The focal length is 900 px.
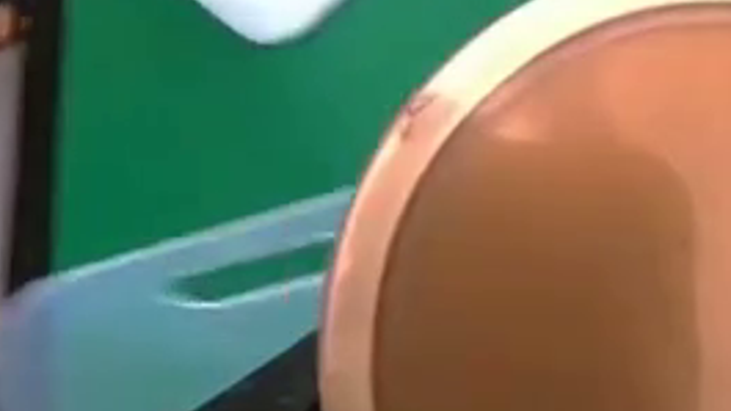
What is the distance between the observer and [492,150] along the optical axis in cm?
7.1

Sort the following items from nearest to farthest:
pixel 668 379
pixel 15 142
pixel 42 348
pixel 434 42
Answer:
pixel 668 379 → pixel 434 42 → pixel 42 348 → pixel 15 142

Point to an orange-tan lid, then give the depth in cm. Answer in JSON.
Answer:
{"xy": [713, 326], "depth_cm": 6.6}

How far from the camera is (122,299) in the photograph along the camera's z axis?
1.158 feet

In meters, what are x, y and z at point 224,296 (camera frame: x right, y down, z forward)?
(-0.047, 0.032, 0.332)

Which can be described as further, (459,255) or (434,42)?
(434,42)

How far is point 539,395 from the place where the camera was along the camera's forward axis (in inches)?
2.69

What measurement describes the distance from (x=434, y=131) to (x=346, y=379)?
2.1 cm

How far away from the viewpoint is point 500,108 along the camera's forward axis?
0.07 meters

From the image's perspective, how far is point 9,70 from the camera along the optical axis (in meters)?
0.46

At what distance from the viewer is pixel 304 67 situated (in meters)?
0.36

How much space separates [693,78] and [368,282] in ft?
0.10

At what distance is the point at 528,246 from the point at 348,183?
0.26 m

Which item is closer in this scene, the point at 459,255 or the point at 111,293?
the point at 459,255

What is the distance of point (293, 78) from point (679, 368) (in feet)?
1.00

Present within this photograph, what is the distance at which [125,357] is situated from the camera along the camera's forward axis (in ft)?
1.12

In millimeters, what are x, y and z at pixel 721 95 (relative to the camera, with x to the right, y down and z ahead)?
(28, -9, 68)

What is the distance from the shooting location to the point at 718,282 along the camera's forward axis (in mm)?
66
